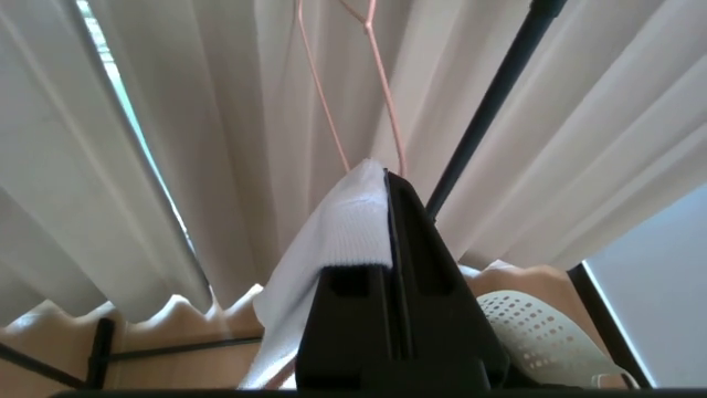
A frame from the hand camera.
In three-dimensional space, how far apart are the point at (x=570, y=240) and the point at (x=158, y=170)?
About 122.7 cm apart.
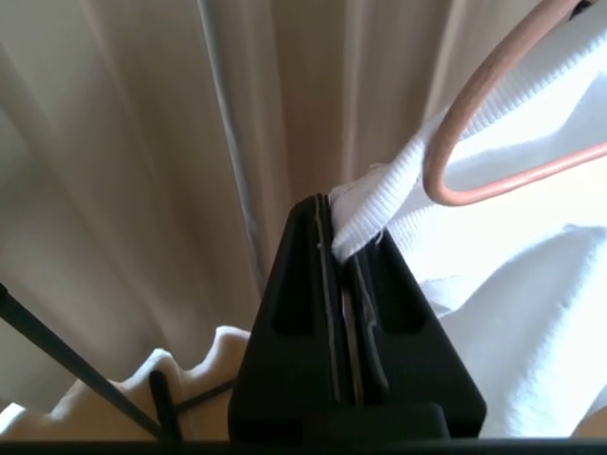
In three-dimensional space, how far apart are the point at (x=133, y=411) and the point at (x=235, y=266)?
About 35.2 cm apart.
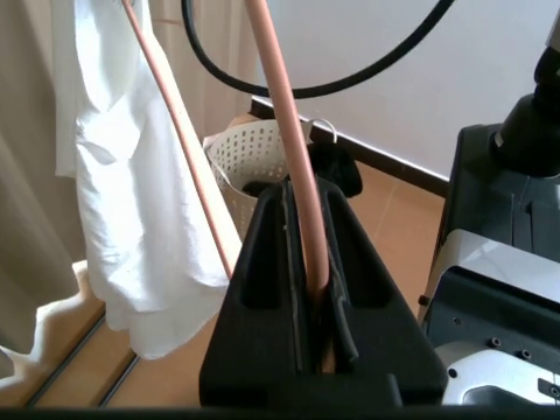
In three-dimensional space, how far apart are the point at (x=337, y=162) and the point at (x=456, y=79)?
About 57.0 cm apart.
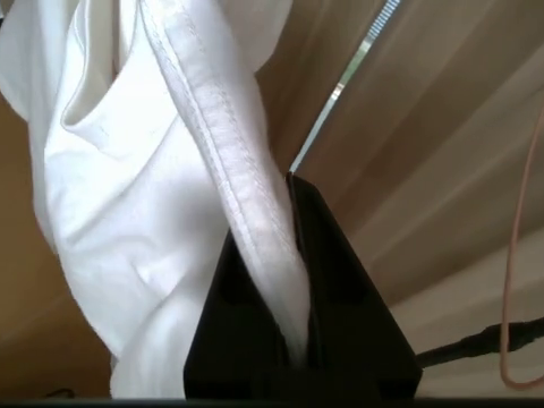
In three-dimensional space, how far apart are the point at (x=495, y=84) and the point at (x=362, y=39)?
About 20.6 cm apart.
